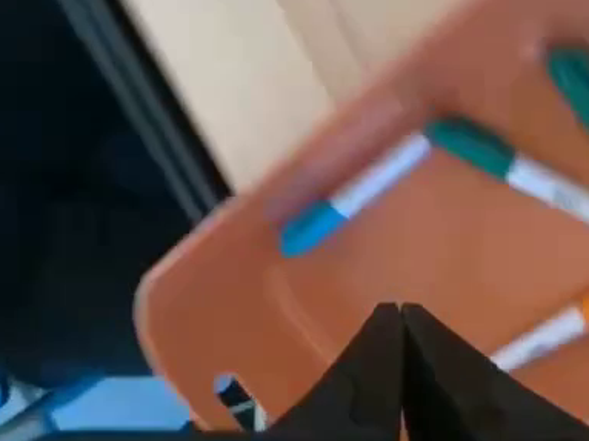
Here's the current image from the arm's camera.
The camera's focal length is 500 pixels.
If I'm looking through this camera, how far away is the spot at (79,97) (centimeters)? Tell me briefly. 29.3 cm, roughly.
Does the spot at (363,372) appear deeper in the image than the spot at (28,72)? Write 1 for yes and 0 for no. 0
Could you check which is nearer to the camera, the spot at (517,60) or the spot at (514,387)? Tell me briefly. The closer one is the spot at (514,387).
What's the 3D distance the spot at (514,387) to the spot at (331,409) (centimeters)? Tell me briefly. 2.5 cm
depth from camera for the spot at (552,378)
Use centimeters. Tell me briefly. The spot at (552,378) sits about 19.9 cm away.
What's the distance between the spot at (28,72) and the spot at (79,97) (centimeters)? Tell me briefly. ~3.8 cm
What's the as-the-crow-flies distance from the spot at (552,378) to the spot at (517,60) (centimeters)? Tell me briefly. Around 13.2 cm.
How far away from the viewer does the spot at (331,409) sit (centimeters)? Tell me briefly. Somewhere near 6.0 cm.
